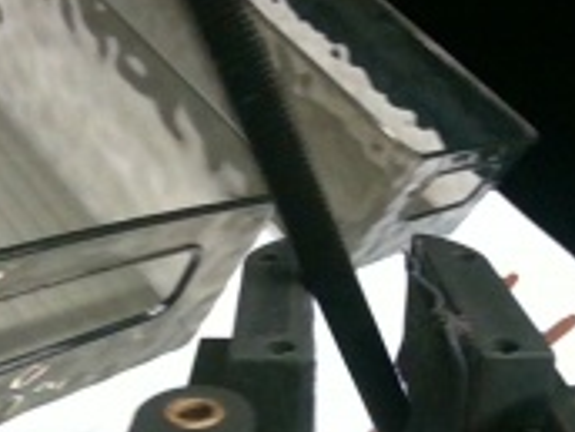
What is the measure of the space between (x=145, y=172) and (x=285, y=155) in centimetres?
19.9

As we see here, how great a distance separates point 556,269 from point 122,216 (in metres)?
0.32

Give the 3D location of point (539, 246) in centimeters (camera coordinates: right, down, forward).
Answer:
(17.4, 2.1, 50.0)

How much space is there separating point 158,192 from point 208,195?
0.082 ft

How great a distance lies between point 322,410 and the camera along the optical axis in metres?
0.28

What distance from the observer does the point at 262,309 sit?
0.291ft

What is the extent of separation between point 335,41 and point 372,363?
418 millimetres

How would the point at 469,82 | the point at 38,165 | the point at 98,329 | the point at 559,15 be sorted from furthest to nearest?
the point at 559,15 → the point at 469,82 → the point at 38,165 → the point at 98,329

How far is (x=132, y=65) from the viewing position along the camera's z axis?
270 mm

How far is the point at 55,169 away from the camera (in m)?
0.30

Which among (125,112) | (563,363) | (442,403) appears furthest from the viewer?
(563,363)

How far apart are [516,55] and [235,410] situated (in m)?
1.14

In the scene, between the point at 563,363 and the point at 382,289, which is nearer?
the point at 382,289

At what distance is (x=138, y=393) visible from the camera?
0.794 ft

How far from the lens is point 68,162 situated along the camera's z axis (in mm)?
302

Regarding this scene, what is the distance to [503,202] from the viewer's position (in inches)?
20.70

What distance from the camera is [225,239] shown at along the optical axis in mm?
223

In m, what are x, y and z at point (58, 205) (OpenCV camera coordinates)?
(-0.091, -0.004, 0.290)

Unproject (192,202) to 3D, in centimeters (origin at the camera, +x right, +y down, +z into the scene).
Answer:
(-3.4, -0.4, 26.4)

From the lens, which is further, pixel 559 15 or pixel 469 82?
pixel 559 15

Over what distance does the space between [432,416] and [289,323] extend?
0.02 m

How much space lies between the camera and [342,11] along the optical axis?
1.586 feet
